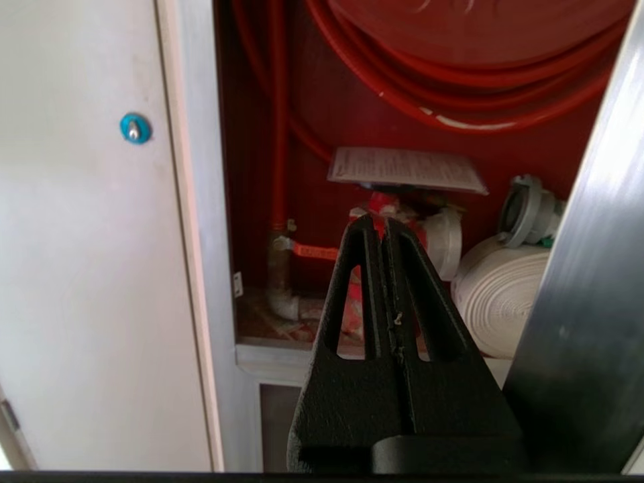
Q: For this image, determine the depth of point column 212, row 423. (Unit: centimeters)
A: About 107.4cm.
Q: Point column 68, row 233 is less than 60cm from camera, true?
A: No.
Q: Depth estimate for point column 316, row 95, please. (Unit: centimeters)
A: About 63.8cm.
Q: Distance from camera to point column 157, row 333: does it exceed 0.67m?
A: Yes.
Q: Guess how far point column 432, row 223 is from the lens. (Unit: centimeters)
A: About 61.0cm.
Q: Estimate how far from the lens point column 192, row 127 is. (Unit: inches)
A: About 19.5in.
